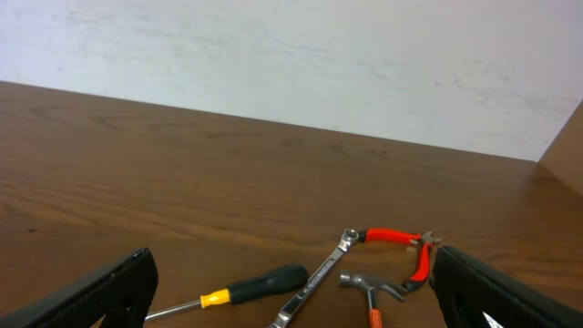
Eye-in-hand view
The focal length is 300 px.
Q: Shift needed to aim at the hammer, excluding any forward motion?
A: Right: 3.0 inches, down: 6.1 inches.
Q: Which side of the fingers is the silver wrench on, and how far over?
A: Right: 2.7 inches.
Q: Looking through the gripper camera, what's the vertical distance between the gripper's aim line and the screwdriver?
A: Down: 5.5 inches.
Q: How far laterally do the gripper fingers have to travel to be aligned with the screwdriver?
A: Left: 0.2 inches.
Q: How much more must the gripper move forward for its fingers to be level with the hammer?
A: 5.6 inches.
